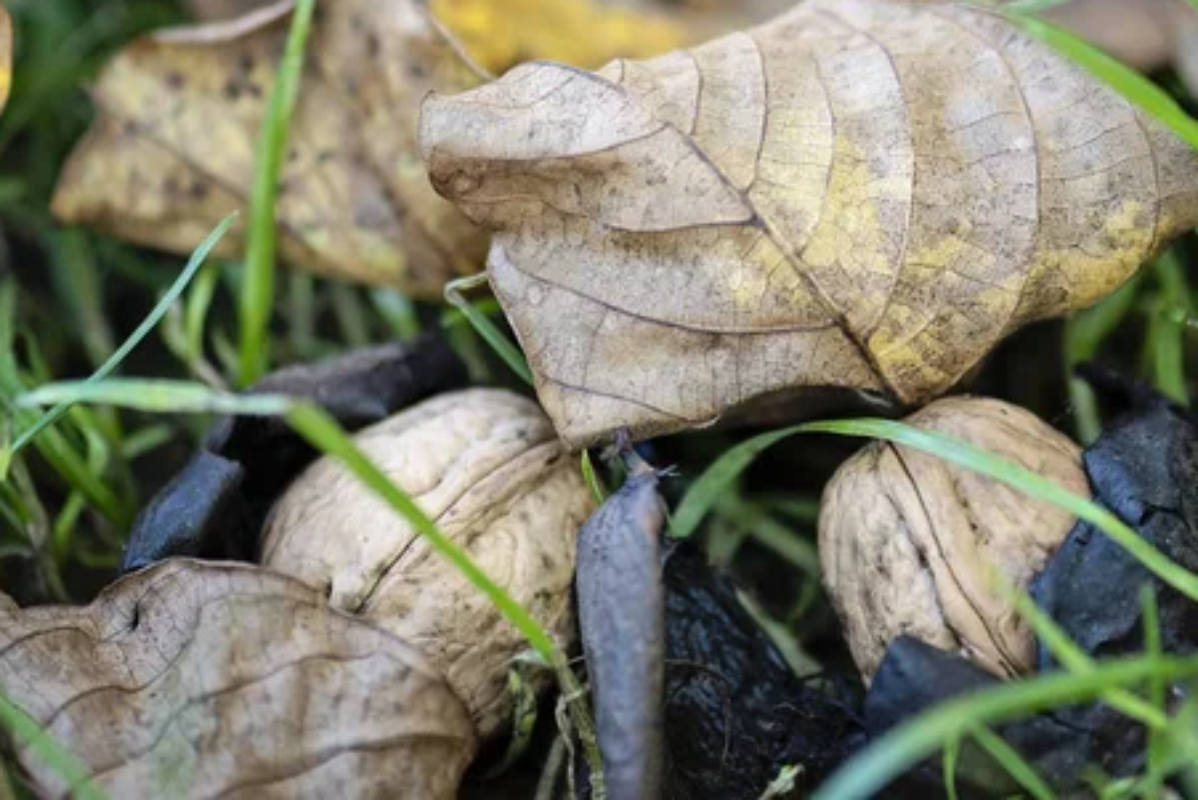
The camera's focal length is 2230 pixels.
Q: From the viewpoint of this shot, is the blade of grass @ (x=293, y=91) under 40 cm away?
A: Yes.
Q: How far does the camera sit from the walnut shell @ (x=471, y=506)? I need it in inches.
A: Around 8.8 in.
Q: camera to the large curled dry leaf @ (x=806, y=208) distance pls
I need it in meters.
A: The depth is 0.219 m.
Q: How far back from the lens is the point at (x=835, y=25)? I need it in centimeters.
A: 23.9 cm or so.
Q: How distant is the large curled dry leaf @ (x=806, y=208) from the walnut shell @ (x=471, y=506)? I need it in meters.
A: Just about 0.045 m.
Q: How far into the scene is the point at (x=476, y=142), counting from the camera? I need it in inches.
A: It's roughly 8.6 in from the lens.
